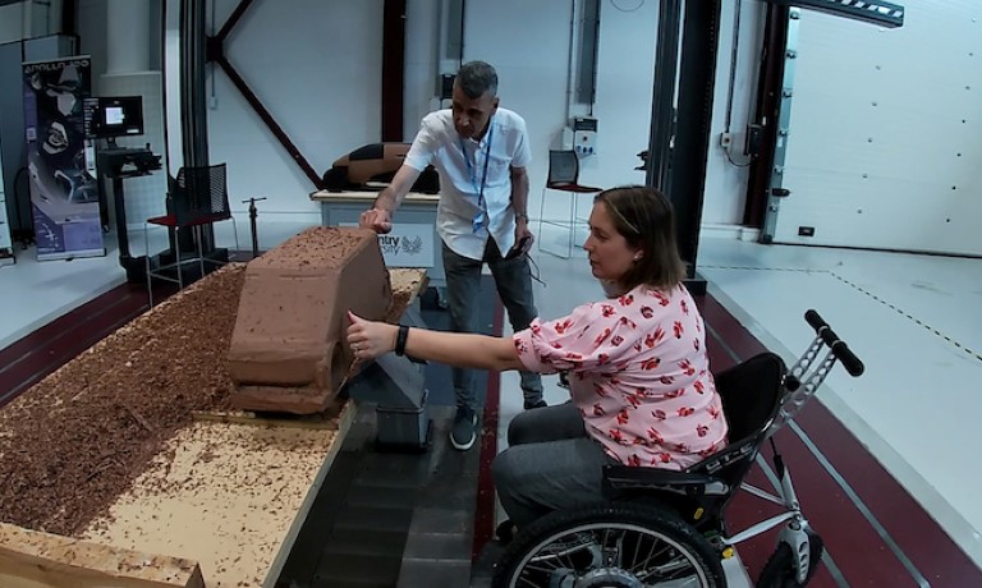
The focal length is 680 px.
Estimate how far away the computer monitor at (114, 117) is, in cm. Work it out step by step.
Edge pixels: (85, 116), (143, 116)
Real size ~ 39.6 cm
Apparent size = 143 - 85 = 58 px
Distance = focal length * real size / apparent size = 680 * 39.6 / 58 = 464.3 cm
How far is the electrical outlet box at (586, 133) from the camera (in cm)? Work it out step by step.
Edge pixels: (585, 116), (584, 156)
Real size ~ 38.5 cm
Apparent size = sqrt((585 - 584)**2 + (156 - 116)**2) = 40 px
Distance = focal length * real size / apparent size = 680 * 38.5 / 40 = 654.5 cm
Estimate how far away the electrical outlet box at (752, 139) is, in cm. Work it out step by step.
Edge pixels: (756, 123), (752, 155)
Real size ~ 30.9 cm
Apparent size = sqrt((756 - 752)**2 + (155 - 123)**2) = 32 px
Distance = focal length * real size / apparent size = 680 * 30.9 / 32 = 656.6 cm
